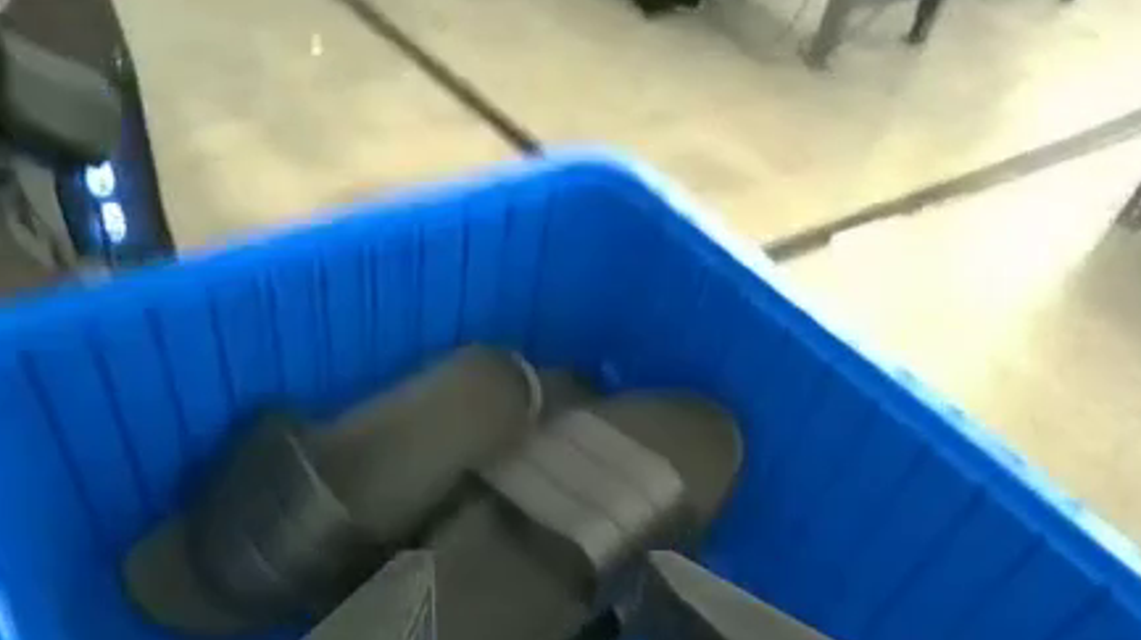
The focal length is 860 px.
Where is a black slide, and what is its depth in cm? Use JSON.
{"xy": [317, 499], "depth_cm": 47.3}
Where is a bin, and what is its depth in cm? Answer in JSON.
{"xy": [72, 393], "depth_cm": 44.6}
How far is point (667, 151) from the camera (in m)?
2.705
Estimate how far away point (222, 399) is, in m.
0.508
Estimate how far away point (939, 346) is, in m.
2.165
